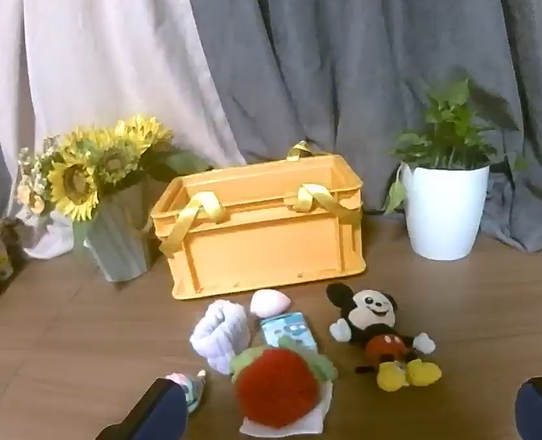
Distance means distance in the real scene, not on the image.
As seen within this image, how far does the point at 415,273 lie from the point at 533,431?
51.5 centimetres

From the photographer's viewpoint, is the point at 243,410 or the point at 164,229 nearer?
the point at 243,410

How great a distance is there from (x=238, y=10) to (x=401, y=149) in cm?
35.3

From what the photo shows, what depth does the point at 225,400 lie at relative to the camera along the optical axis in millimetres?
396

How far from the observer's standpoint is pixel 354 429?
1.094ft

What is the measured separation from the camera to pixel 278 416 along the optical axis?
0.333m

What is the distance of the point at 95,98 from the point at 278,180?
390 millimetres

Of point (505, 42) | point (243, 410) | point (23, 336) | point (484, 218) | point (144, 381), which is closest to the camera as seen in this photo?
point (243, 410)

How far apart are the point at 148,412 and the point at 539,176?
64.3 cm

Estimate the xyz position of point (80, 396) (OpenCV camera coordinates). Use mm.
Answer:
(-246, 205, 426)

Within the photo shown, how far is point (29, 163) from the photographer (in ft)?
1.884

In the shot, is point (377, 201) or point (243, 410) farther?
point (377, 201)

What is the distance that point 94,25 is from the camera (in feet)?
2.121

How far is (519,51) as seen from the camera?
48.8cm

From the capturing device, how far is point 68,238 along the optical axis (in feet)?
2.793

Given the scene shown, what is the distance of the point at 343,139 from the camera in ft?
2.256

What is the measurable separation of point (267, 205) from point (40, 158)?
376 mm

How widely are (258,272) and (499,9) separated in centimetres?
54.9

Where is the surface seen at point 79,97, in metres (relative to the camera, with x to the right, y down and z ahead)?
(-0.374, -0.237, 0.687)

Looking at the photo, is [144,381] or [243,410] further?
[144,381]

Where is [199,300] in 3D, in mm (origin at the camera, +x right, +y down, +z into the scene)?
(-108, 117, 585)

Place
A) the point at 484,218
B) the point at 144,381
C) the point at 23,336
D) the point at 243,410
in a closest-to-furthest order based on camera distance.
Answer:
1. the point at 243,410
2. the point at 144,381
3. the point at 23,336
4. the point at 484,218

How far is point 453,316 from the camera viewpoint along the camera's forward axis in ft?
1.505
